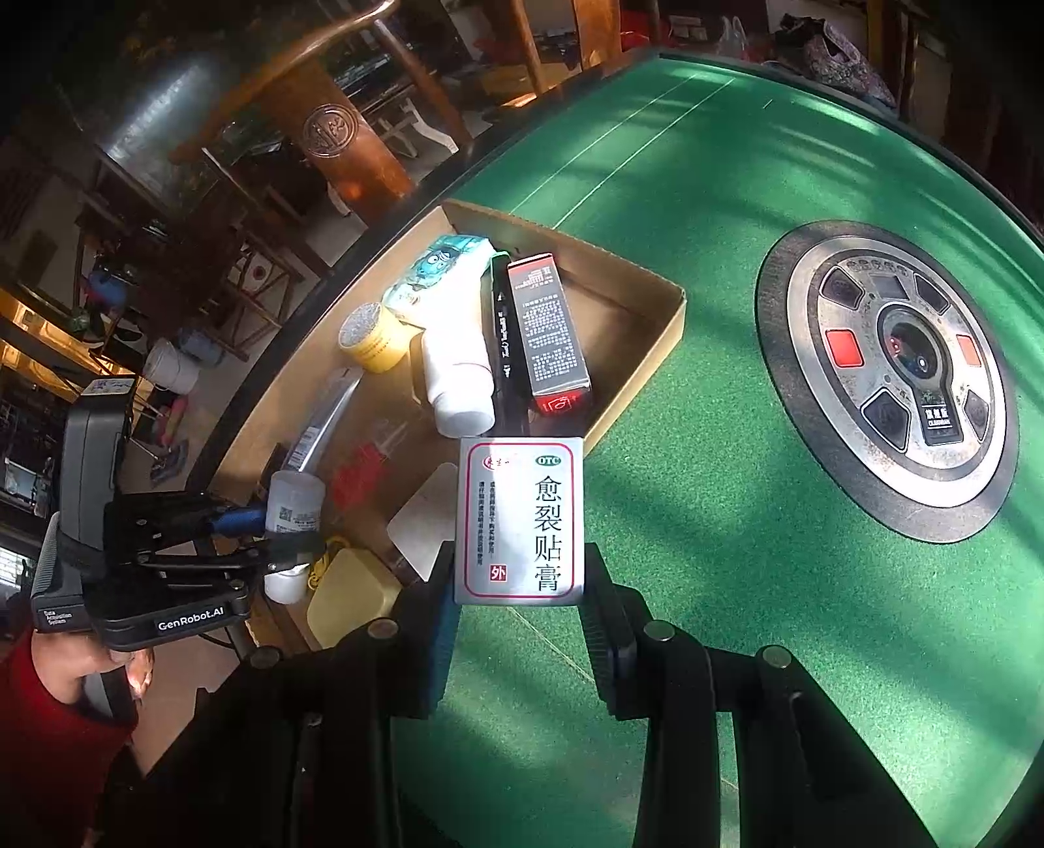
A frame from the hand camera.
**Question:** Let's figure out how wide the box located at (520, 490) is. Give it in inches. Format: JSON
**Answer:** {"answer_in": 1.3}

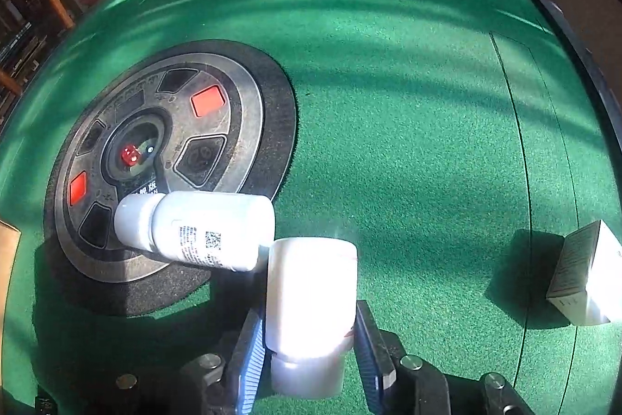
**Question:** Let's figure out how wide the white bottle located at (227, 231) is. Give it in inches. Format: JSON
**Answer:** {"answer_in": 1.3}

